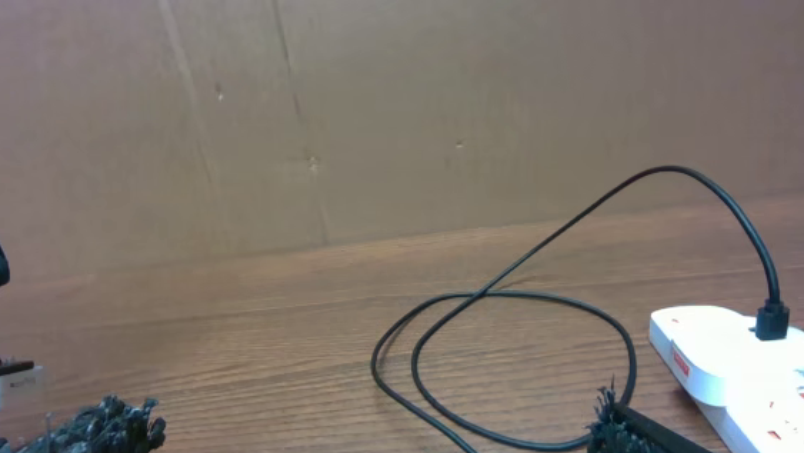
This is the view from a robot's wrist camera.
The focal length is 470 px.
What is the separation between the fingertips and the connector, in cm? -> From the fingertips, the distance to the connector comes to 28.6 cm.
